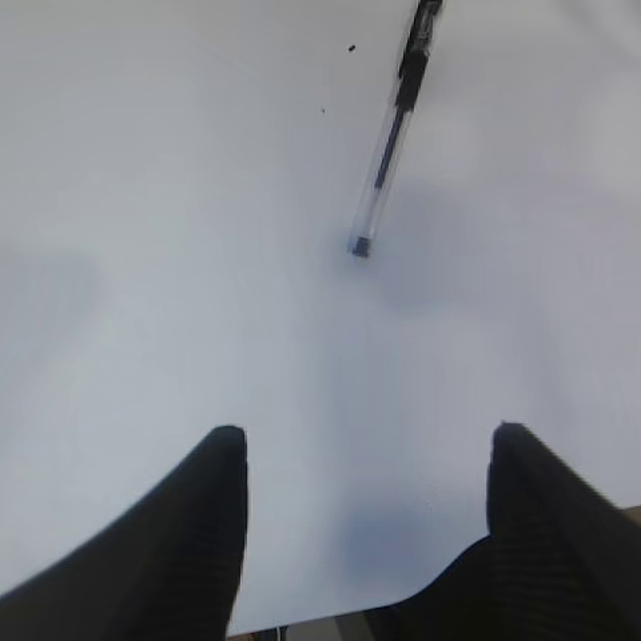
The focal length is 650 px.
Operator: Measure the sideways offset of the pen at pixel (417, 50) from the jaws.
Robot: Probably 2.8 cm right.
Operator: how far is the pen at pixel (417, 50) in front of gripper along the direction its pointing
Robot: It's 27.1 cm.
